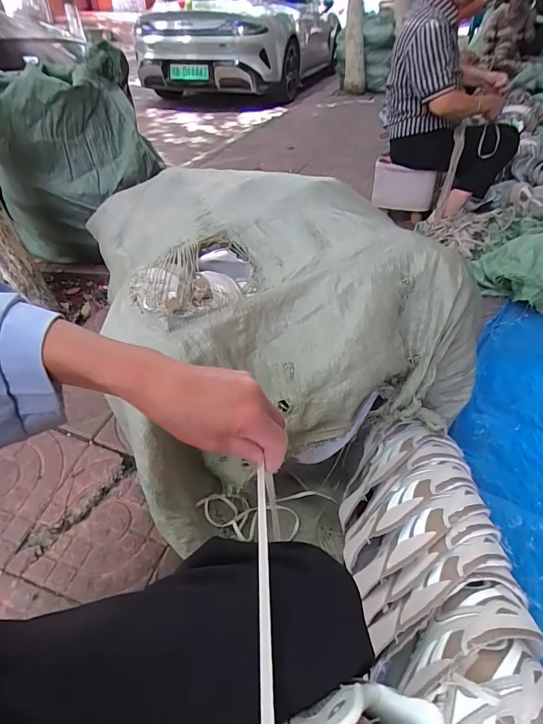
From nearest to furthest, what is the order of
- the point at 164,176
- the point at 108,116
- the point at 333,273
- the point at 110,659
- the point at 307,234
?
the point at 110,659 < the point at 333,273 < the point at 307,234 < the point at 164,176 < the point at 108,116

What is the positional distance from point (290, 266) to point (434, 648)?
0.57 metres

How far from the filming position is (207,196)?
2.782 ft

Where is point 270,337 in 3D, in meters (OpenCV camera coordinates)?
(-0.001, -0.039, 0.660)

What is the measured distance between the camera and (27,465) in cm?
83.3

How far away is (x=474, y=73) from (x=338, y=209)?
1343 millimetres

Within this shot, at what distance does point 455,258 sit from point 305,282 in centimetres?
25.0

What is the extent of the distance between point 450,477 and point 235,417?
1.582 feet

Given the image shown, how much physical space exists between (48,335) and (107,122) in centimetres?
119.1

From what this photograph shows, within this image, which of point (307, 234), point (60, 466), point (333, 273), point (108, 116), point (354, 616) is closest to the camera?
point (354, 616)

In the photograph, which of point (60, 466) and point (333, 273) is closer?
point (333, 273)

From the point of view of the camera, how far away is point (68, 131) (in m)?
1.18

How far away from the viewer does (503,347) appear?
3.430 ft

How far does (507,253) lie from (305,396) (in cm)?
104.6

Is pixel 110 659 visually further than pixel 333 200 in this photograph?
No

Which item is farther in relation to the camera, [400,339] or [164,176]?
[164,176]

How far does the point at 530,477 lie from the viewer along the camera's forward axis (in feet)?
2.54

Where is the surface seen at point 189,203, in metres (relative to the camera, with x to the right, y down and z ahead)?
(-0.175, -0.339, 0.867)

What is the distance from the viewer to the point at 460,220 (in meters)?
1.54

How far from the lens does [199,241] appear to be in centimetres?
74.7

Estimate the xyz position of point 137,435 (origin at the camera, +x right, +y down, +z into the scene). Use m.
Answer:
(-0.199, 0.109, 0.607)

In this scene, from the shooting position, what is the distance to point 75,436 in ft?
2.84

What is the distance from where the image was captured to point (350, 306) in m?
0.62
